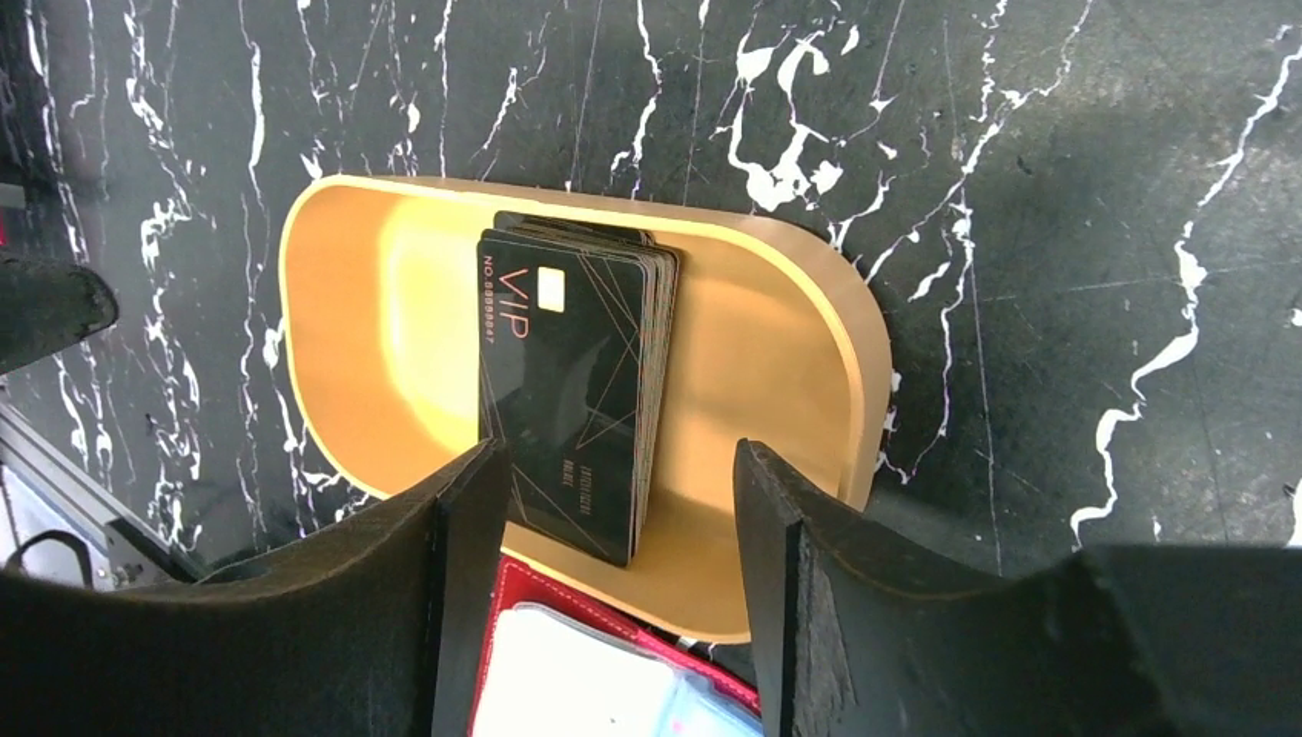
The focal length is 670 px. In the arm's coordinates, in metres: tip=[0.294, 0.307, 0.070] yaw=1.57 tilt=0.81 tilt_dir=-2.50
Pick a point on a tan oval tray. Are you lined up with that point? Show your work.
Tan oval tray: pixel (779, 352)
Spot straight below the gripper: (718, 398)
Offset right in the image ≈ 0.018 m
Offset up in the image ≈ 0.016 m
Image right, in the arm's axes = (cos(yaw), sin(yaw)) = (cos(1.57), sin(1.57)) = (0.001, 1.000)
Image up, in the arm's axes = (-sin(yaw), cos(yaw)) = (-1.000, 0.001)
Move = offset right · image right + offset up · image up = 0.018 · (0.001, 1.000) + 0.016 · (-1.000, 0.001) = (-0.016, 0.018) m
Target = tip + move = (0.294, 0.307) + (-0.016, 0.018) = (0.278, 0.325) m
Distance to move = √((-0.016)² + 0.018²) = 0.024 m
Lined up (within 0.02 m)? 0.024 ≥ 0.02, so no
